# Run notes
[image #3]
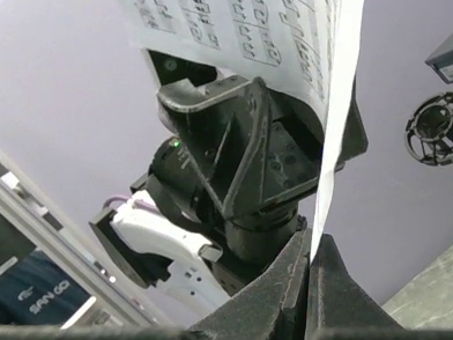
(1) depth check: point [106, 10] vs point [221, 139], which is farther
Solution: Point [106, 10].
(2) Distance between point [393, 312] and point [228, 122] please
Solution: 695 mm.
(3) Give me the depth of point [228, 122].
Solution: 275 mm.
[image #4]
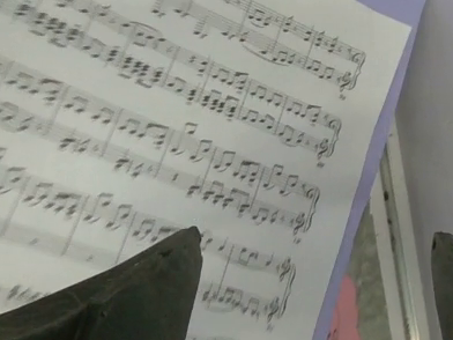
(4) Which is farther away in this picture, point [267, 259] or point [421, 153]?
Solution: Point [421, 153].
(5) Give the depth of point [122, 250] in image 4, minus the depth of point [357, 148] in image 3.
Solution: -42 mm.
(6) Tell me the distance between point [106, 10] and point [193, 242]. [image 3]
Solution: 626 mm.
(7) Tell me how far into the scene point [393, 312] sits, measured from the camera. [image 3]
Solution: 842 mm.
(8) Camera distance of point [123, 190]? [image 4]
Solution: 243 mm.
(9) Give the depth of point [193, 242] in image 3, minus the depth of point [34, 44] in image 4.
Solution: 239 mm.
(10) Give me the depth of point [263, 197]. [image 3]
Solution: 277 mm.
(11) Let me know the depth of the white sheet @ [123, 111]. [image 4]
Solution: 248 mm.
